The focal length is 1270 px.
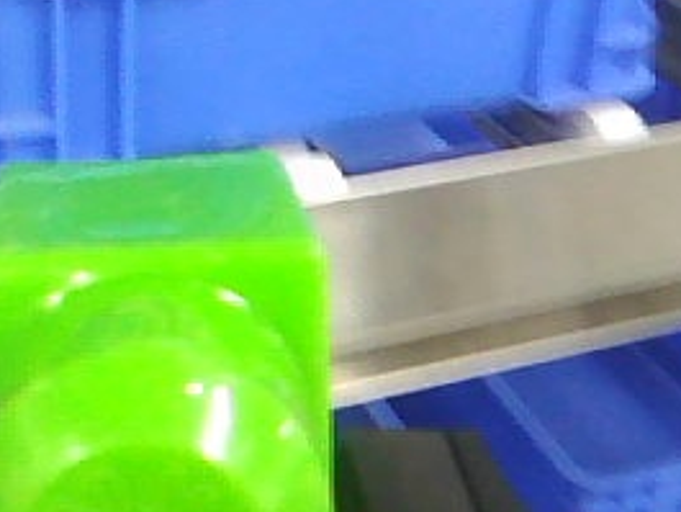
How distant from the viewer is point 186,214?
11.0 cm

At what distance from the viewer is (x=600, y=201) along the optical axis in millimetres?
564

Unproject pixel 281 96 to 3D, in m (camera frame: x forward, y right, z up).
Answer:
(0.536, -0.024, 0.066)

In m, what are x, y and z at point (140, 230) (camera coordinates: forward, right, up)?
(0.105, -0.016, 0.002)

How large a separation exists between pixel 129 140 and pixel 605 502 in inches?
21.10

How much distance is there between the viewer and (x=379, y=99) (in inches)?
22.09

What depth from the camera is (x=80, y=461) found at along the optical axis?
8.7cm

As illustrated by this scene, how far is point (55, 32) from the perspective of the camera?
0.47m

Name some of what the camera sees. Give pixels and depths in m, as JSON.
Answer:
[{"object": "bright green block", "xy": [145, 420], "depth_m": 0.089}]

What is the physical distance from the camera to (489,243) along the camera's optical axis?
54.5 centimetres

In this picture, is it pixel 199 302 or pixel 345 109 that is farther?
pixel 345 109

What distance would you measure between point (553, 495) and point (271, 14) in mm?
533

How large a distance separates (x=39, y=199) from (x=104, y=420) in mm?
32

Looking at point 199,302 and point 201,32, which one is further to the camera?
point 201,32

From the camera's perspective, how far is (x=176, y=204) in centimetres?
11.2

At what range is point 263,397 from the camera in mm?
94
